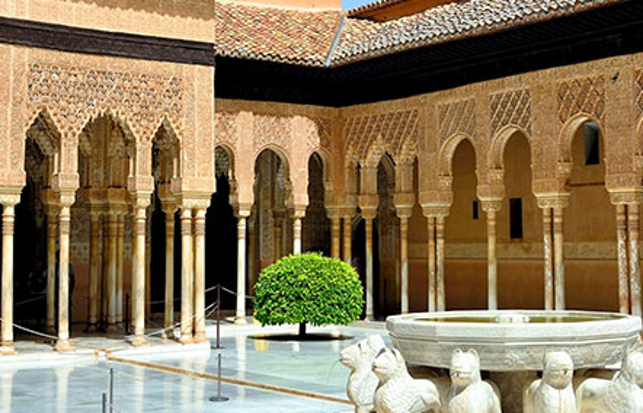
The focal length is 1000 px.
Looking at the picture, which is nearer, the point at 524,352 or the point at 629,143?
the point at 524,352

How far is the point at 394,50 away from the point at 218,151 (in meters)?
5.59

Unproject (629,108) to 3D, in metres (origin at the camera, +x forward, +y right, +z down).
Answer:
(15.22, 4.78, -1.53)

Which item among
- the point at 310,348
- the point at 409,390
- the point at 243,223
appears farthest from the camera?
the point at 243,223

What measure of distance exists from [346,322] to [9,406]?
8.17m

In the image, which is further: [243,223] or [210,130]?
[243,223]

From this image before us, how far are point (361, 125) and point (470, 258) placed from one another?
13.5ft

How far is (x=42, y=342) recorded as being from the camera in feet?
54.0

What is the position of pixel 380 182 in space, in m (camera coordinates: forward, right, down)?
(24.62, 1.46, -0.60)

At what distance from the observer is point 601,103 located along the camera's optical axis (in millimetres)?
15730

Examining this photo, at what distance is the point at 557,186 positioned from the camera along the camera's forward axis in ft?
53.9

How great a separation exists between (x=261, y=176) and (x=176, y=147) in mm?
7048

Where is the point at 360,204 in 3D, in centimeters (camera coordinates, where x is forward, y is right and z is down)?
(2119, 82, -5)

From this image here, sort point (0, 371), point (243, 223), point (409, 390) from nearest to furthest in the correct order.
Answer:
point (409, 390) → point (0, 371) → point (243, 223)

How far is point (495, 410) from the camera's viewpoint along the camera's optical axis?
7.08 metres

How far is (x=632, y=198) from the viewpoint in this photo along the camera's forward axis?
1522 centimetres

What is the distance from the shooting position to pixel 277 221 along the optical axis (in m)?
23.3

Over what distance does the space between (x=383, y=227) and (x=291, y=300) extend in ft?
26.2

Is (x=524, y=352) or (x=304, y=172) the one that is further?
(x=304, y=172)

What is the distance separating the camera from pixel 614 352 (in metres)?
7.66

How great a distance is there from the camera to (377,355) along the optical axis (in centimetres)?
785

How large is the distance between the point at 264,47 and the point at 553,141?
20.8ft

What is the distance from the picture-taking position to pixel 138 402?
1040 cm
